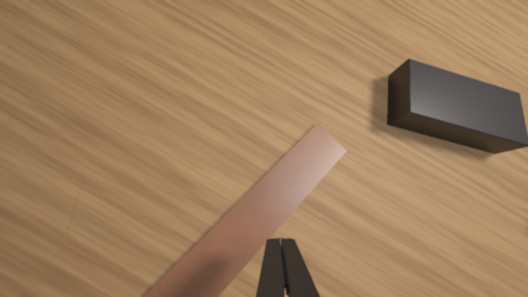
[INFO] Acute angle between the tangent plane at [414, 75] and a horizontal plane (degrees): 1
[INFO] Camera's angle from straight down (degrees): 19
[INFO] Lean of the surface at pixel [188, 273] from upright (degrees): 90
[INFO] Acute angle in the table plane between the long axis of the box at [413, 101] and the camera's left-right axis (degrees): 11
